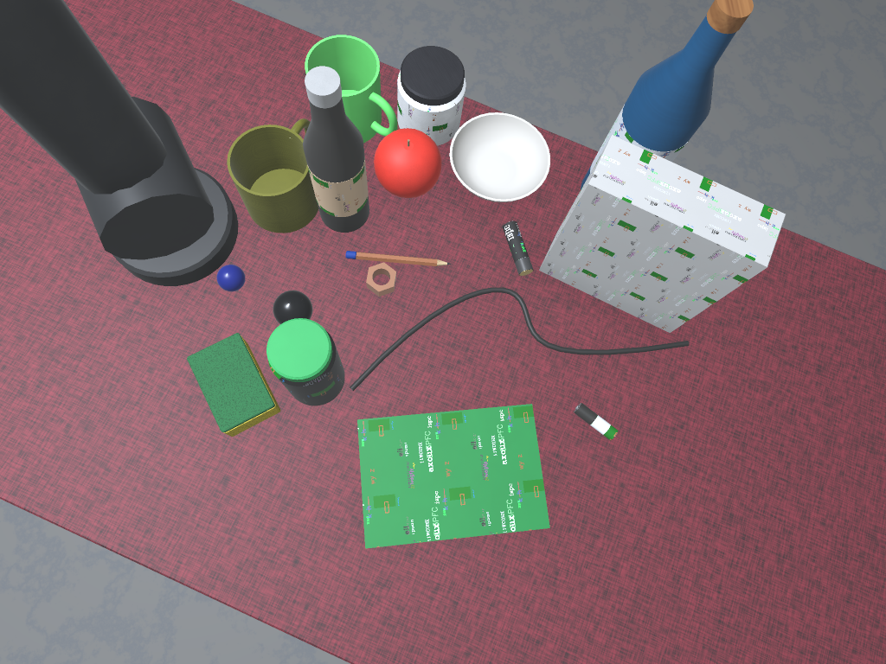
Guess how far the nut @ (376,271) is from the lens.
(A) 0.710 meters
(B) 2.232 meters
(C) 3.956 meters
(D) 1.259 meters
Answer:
A
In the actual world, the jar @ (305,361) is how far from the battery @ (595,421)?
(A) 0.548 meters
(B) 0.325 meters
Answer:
B
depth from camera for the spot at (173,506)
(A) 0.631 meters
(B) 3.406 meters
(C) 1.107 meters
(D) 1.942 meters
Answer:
A
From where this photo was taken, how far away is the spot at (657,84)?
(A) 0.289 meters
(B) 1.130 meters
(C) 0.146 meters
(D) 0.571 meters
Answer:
D
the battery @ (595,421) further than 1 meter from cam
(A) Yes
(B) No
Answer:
B
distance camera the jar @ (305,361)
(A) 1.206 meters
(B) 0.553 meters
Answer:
B
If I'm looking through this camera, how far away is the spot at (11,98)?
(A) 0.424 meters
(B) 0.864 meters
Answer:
A
